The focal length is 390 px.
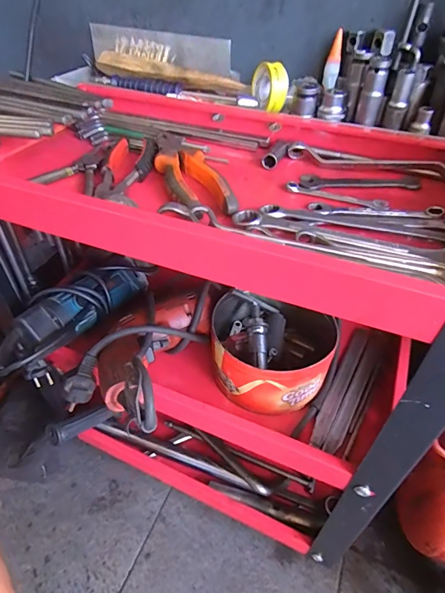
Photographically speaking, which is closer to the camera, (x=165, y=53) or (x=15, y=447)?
(x=165, y=53)

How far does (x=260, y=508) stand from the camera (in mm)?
570

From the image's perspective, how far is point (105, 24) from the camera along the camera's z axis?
54.5 centimetres

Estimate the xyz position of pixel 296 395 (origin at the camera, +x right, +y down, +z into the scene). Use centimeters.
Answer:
(8.6, 11.4, 44.7)

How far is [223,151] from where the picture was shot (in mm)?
454

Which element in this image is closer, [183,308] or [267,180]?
[267,180]

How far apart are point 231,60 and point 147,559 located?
73.6cm

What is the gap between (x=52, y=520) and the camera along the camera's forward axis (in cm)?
63.2

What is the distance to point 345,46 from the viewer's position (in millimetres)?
442

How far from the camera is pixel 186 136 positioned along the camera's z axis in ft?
1.543

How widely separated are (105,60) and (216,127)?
0.195 metres

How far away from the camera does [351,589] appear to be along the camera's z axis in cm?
57.7

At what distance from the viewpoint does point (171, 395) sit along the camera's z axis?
44.5 centimetres

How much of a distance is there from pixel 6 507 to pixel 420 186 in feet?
2.533

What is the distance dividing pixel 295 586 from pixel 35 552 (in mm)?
400

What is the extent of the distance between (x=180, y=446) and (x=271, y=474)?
158 millimetres

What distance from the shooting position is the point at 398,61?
40.7cm

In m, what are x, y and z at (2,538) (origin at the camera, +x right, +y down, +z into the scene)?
(-0.348, 0.383, 0.610)

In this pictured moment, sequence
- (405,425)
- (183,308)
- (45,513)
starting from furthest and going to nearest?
(45,513) → (183,308) → (405,425)

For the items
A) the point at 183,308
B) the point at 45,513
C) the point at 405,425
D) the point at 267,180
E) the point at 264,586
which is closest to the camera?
the point at 405,425

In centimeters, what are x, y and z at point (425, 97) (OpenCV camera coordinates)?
(21.3, -21.0, 40.6)

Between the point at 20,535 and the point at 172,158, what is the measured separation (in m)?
0.629

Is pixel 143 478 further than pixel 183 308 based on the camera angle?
Yes
